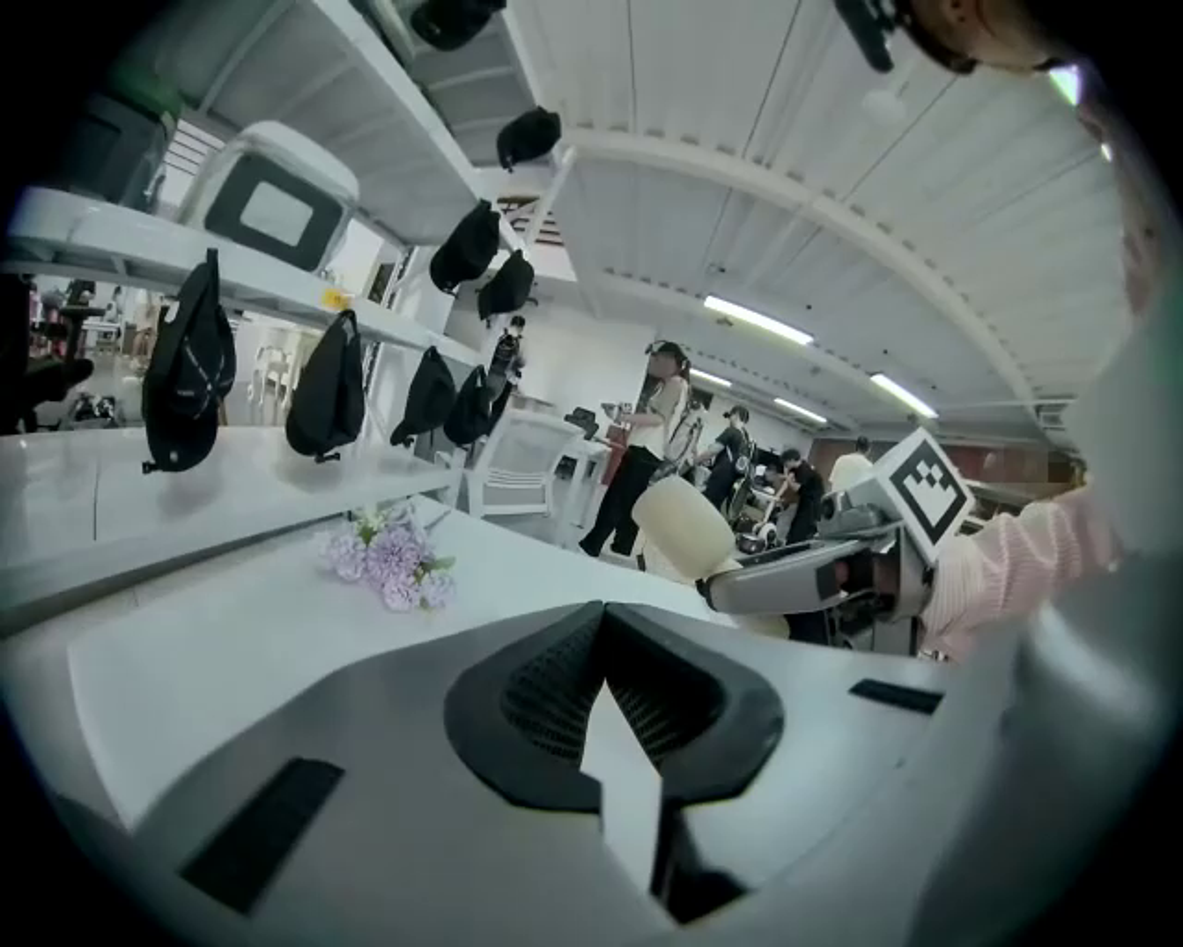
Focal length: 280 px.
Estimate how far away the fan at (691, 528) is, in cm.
17.6
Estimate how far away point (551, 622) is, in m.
0.089
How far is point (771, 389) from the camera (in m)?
4.191
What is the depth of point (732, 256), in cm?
212.2
